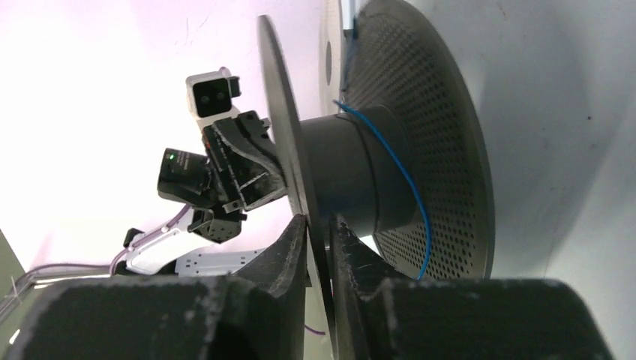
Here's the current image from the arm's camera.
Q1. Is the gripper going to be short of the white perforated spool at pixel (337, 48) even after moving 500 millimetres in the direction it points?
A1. no

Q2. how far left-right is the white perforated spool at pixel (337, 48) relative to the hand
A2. 1.7 centimetres right

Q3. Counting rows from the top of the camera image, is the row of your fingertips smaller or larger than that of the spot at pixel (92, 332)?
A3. smaller

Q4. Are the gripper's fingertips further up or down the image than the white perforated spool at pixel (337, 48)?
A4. down

